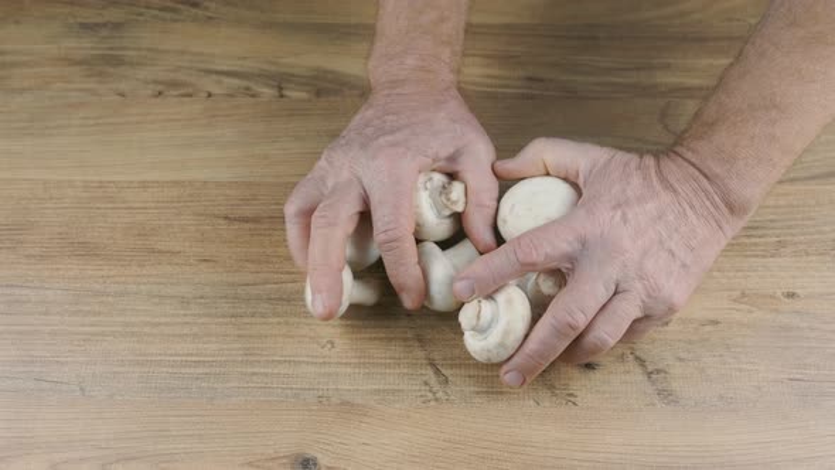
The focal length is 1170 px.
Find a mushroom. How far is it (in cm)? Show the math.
Location: (496, 324)
Opposite edges: (473, 357), (521, 289)
Apparent span = √((521 − 473)² + (357 − 289)²) = 83 px
Real span ≈ 4.9 cm
Depth = focal length × real span ÷ apparent span = 1170 × 4.9 ÷ 83 = 69.1 cm
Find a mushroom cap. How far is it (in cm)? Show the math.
Location: (534, 204)
Opposite edges: (497, 222), (572, 187)
Apparent span = √((572 − 497)² + (222 − 187)²) = 83 px
Real span ≈ 5.1 cm
Depth = focal length × real span ÷ apparent span = 1170 × 5.1 ÷ 83 = 71.9 cm
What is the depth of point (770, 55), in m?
0.690
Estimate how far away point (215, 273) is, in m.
0.770
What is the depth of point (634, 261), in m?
0.681
